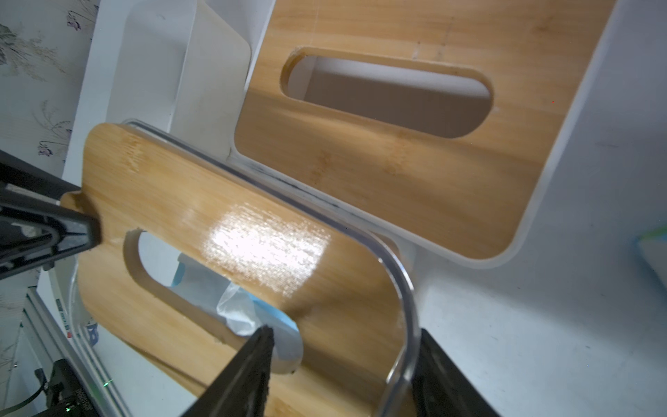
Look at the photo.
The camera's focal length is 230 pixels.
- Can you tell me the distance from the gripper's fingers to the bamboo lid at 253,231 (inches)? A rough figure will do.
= 2
